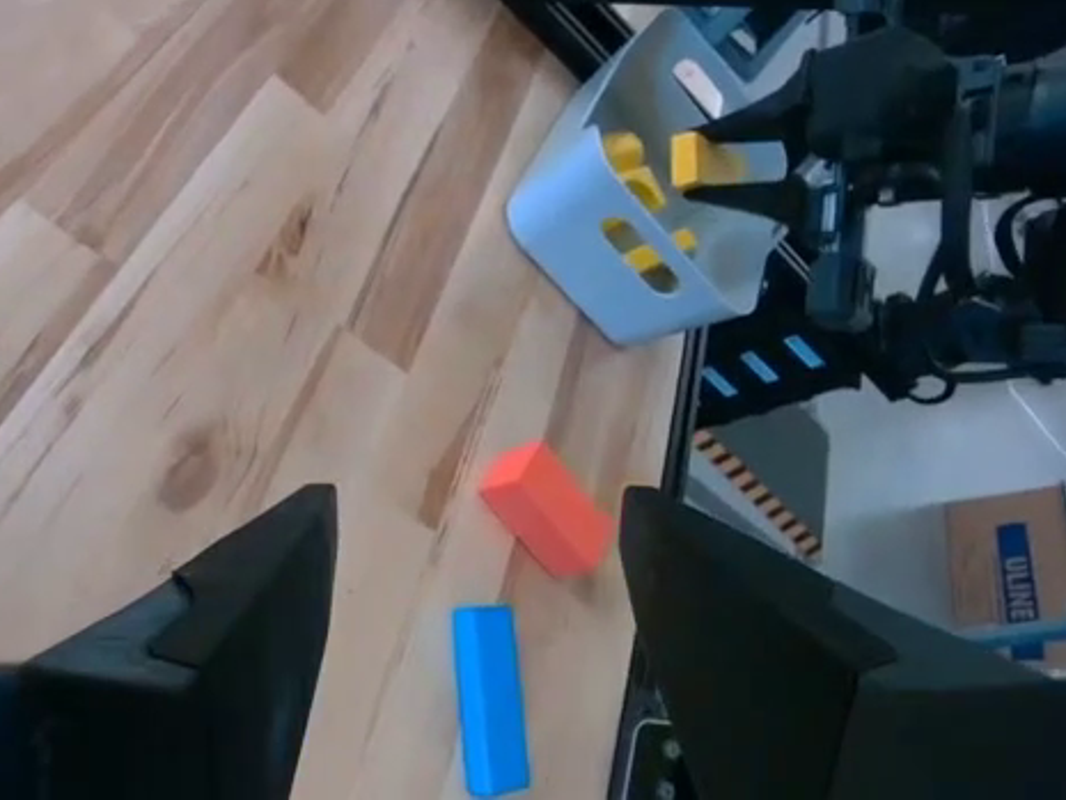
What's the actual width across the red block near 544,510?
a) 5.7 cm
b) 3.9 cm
b
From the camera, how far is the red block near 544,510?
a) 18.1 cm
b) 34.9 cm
b
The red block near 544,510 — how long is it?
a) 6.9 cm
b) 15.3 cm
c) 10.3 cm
a
